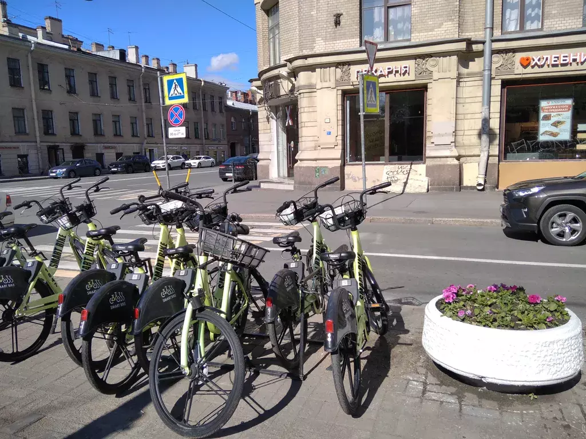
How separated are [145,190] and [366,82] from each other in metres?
14.6

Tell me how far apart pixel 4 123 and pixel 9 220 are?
33.1 m

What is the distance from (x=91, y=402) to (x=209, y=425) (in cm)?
117

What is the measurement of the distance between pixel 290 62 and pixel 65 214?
45.4 feet

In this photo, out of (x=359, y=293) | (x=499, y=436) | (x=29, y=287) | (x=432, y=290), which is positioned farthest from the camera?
(x=432, y=290)

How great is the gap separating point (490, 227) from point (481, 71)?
7.46 meters

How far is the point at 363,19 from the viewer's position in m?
16.5

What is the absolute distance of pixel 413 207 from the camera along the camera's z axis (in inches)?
507

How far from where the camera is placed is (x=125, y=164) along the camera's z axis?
40.1 meters

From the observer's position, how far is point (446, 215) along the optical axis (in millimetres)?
11391

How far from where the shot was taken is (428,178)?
16.0 meters

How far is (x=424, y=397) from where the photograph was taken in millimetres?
3322

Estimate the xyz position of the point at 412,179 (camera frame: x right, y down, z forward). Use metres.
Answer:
(4.22, -1.43, 16.19)

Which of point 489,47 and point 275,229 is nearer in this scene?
point 275,229

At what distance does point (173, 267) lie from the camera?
15.1 ft

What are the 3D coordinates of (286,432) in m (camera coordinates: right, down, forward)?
(-0.04, 1.39, 2.99)

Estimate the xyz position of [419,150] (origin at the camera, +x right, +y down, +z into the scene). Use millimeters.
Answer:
(4560, -2492, 16547)

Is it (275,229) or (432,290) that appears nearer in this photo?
(432,290)

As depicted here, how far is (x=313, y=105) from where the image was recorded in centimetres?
1711

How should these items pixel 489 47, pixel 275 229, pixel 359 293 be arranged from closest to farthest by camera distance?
pixel 359 293, pixel 275 229, pixel 489 47

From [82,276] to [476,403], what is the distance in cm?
323

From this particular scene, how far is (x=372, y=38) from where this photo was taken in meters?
16.4

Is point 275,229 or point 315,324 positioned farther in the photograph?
point 275,229
